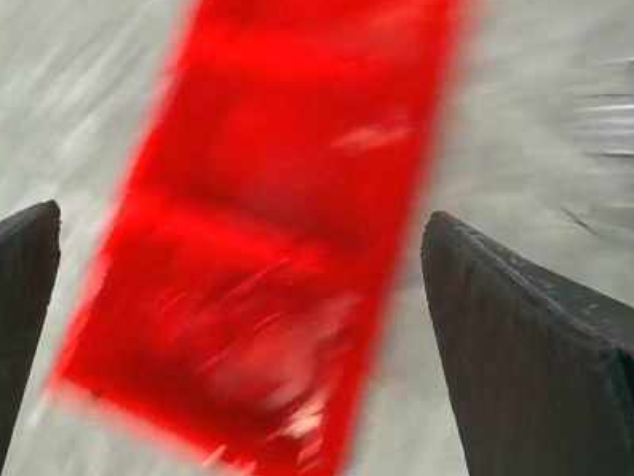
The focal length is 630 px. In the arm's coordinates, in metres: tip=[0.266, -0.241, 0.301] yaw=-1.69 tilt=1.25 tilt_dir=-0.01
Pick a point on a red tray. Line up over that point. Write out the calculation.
Red tray: pixel (225, 325)
Going straight down, the gripper lands at: (383, 319)
Error right in the image ≈ -0.114 m
Error up in the image ≈ 0.000 m
Image right, in the arm's axes = (cos(yaw), sin(yaw)) = (cos(-1.69), sin(-1.69)) = (-0.119, -0.993)
Image up, in the arm's axes = (-sin(yaw), cos(yaw)) = (0.993, -0.119)
Move = error right × image right + error up × image up = -0.114 × (-0.119, -0.993) + 0.000 × (0.993, -0.119) = (0.014, 0.113) m
New position = tip + move = (0.266, -0.241) + (0.014, 0.113) = (0.280, -0.128) m
Distance to move = √(0.014² + 0.113²) = 0.114 m
Lined up already (within 0.02 m)? 0.114 ≥ 0.02, so no
